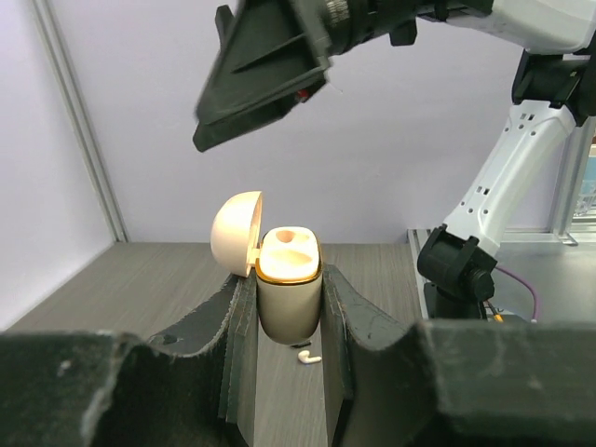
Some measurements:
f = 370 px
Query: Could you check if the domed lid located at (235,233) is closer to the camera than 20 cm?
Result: Yes.
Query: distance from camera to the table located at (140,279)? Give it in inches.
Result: About 30.9 in from the camera.
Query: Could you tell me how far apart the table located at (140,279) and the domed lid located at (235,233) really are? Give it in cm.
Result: Approximately 74.9 cm.
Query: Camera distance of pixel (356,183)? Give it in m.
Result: Maybe 0.785 m.
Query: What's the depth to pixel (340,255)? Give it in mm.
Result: 778 mm, roughly.
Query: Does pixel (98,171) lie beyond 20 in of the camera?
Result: Yes.
